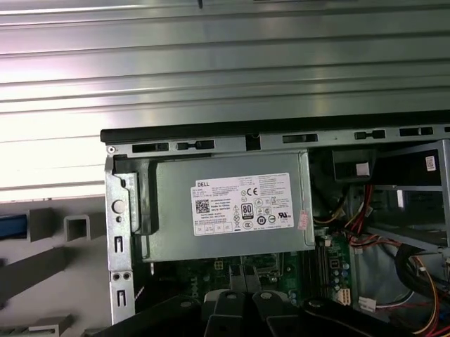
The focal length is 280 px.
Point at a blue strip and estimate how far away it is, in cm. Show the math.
Pixel: (10, 225)
Edges: (12, 216), (14, 238)
Apparent size = sqrt((14 - 12)^2 + (238 - 216)^2) = 22 px
True size ≈ 2.4 cm
Depth = focal length * true size / apparent size = 280 * 2.4 / 22 = 30.5 cm
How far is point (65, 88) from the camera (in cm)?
37.4
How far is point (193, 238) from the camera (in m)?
0.21
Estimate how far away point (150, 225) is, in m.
0.20
